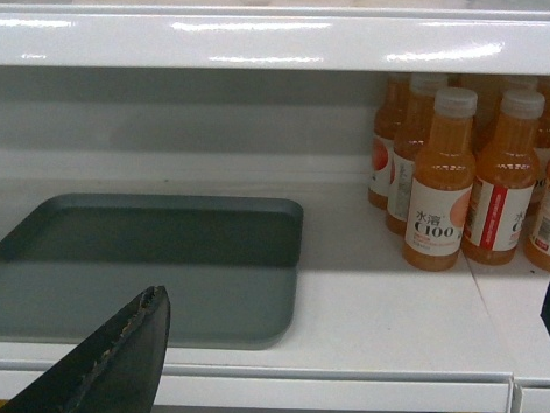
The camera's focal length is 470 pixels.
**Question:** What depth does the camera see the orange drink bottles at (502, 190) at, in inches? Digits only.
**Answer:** 18.2

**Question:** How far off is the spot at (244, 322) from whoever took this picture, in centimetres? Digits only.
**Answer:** 44.6

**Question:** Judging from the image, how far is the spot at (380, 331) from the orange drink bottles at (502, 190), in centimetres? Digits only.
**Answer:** 19.2

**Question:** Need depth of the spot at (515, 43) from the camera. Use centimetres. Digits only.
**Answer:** 24.2

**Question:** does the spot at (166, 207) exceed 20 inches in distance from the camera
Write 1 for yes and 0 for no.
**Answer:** 1

